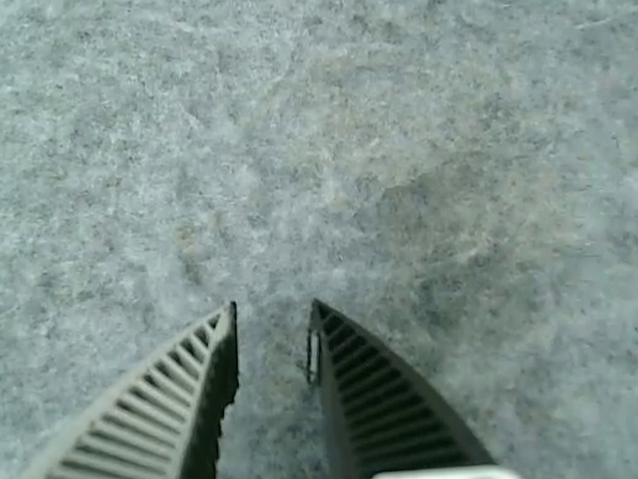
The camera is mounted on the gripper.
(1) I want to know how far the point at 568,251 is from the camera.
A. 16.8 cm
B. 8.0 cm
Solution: A.
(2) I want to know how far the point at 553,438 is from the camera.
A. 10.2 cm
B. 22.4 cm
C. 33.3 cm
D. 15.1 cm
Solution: D.
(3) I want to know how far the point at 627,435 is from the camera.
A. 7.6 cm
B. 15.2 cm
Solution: B.
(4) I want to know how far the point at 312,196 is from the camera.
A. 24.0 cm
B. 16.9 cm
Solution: B.
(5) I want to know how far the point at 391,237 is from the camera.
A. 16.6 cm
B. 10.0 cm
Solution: A.
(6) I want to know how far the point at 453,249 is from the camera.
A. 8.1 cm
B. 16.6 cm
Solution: B.
